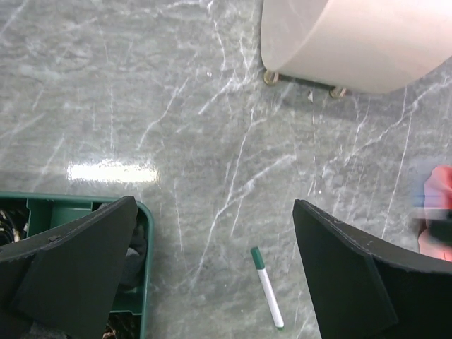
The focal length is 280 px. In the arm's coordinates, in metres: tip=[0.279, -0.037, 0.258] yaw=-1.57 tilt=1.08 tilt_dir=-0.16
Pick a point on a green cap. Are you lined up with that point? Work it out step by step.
Green cap: pixel (258, 259)
Where the gripper would land, going straight down: (171, 214)
Gap right in the image ~ 0.126 m
Gap up in the image ~ -0.063 m
Image right, in the arm's axes = (cos(yaw), sin(yaw)) = (cos(-1.57), sin(-1.57)) = (0.001, -1.000)
Image up, in the arm's axes = (-sin(yaw), cos(yaw)) = (1.000, 0.001)
Move = gap right * image right + gap up * image up = 0.126 * (0.001, -1.000) + (-0.063) * (1.000, 0.001) = (-0.063, -0.126) m
Goal = tip + move = (0.279, -0.037) + (-0.063, -0.126) = (0.216, -0.163) m
Length of the move = sqrt((-0.063)**2 + (-0.126)**2) = 0.141 m
Lined up (within 0.02 m)? 0.141 >= 0.02, so no
